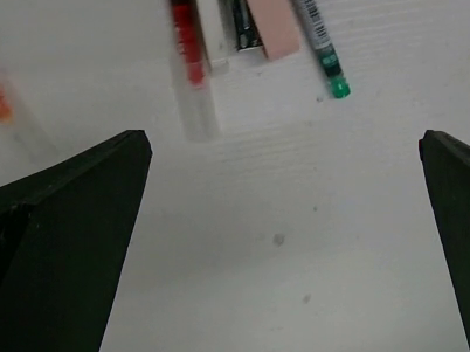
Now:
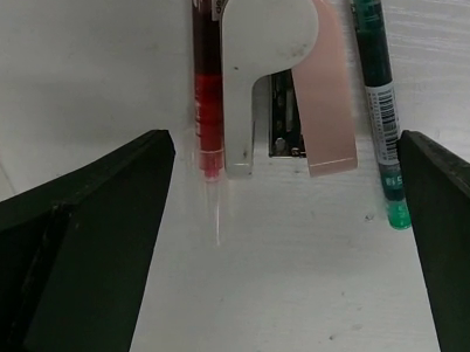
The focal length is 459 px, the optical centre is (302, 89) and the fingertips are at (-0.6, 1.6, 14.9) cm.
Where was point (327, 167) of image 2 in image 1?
[279, 47]
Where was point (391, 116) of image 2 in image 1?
[315, 10]
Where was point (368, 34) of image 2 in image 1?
out of view
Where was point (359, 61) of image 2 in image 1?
out of view
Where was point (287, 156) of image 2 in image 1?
[249, 47]
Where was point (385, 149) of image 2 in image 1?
[316, 36]
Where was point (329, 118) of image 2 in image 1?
[272, 13]
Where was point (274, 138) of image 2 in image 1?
[238, 36]
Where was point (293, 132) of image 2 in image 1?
[250, 29]
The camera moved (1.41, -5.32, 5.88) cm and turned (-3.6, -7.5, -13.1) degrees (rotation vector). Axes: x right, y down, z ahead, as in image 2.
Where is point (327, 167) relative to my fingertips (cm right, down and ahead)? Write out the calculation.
In image 1: (279, 47)
Lens distortion: small
With the camera's turn undone = (279, 47) rotated by (3.6, 7.5, 13.1) degrees = (352, 20)
Shift in y = 20 - 167 = -147 px
Pixels from centre = 20 - 89 = -69 px
Depth = (focal length * move down - pixels from centre * move ahead) / shift = (459 * (-5.32) - (-69) * 5.88) / (-147) = (-2441.88 - (-405.72)) / (-147) = -2036.16 / (-147) = 13.9 cm
Right of the camera = (x - centre x) * depth / focal length = (327 - 302) * 13.9 / 459 = 0.8 cm
Down from the camera = (y - centre y) * depth / focal length = (167 - 89) * 13.9 / 459 = 2.4 cm
Offset = (right, down, depth) - fingertips = (0.8, 2.4, 13.9) - (-0.6, 1.6, 14.9) = (1.4, 0.8, -1.0) cm
Between the fingers? yes
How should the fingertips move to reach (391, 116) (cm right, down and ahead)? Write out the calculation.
In image 1: (315, 10)
Lens distortion: small
With the camera's turn undone = (315, 10) rotated by (3.6, 7.5, 13.1) degrees = (397, -9)
Shift in y = -9 - 116 = -125 px
Pixels from centre = -9 - 89 = -98 px
Depth = (focal length * move down - pixels from centre * move ahead) / shift = (459 * (-5.32) - (-98) * 5.88) / (-125) = (-2441.88 - (-576.24)) / (-125) = -1865.64 / (-125) = 14.9 cm
Right of the camera = (x - centre x) * depth / focal length = (391 - 302) * 14.9 / 459 = 2.9 cm
Down from the camera = (y - centre y) * depth / focal length = (116 - 89) * 14.9 / 459 = 0.9 cm
Offset = (right, down, depth) - fingertips = (2.9, 0.9, 14.9) - (-0.6, 1.6, 14.9) = (3.5, -0.7, 0.0) cm
Between the fingers? maybe
